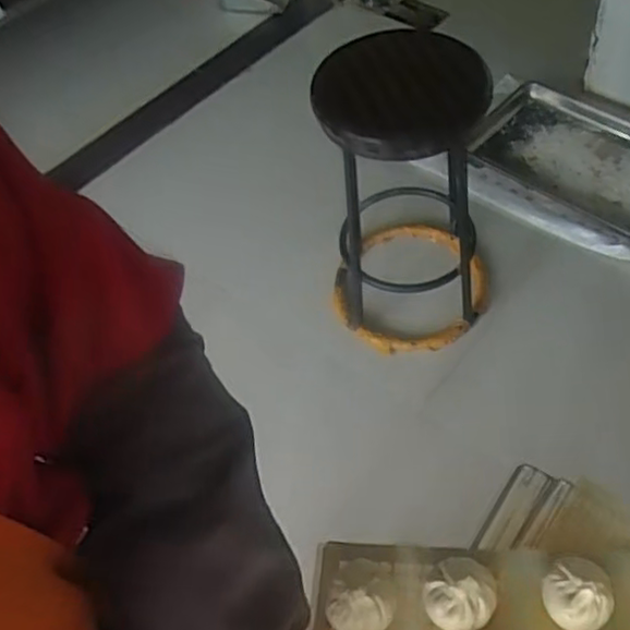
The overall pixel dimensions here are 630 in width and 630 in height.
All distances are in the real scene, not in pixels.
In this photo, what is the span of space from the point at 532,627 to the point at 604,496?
14.3 cm

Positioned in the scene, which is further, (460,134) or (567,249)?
(567,249)

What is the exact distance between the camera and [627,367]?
1625 millimetres

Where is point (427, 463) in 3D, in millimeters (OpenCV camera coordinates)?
(288, 370, 1798)

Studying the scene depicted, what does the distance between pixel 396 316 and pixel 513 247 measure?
464mm

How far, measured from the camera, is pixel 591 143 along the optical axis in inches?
75.25

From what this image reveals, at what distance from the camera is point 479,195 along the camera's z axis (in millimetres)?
1938

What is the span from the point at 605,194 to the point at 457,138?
2.527 ft

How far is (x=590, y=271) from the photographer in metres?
1.741

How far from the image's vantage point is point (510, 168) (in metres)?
1.982

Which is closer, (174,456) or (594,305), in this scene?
(174,456)

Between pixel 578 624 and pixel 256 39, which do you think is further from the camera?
pixel 256 39

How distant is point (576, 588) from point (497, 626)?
7.1 cm

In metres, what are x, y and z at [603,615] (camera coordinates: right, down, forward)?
(0.226, 0.234, 0.547)

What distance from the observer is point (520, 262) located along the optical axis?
6.091 feet

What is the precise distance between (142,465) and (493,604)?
34.0 cm

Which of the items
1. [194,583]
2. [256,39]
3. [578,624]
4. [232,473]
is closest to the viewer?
[194,583]

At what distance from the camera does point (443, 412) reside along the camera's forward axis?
1787mm

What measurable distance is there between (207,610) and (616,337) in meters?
1.536

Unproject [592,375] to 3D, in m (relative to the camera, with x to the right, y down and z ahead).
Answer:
(0.672, 0.146, 1.665)

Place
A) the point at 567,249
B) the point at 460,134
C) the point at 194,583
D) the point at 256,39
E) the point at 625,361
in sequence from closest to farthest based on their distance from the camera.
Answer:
the point at 194,583 → the point at 460,134 → the point at 625,361 → the point at 567,249 → the point at 256,39

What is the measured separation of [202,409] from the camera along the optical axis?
40.4cm

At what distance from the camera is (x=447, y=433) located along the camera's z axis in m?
1.786
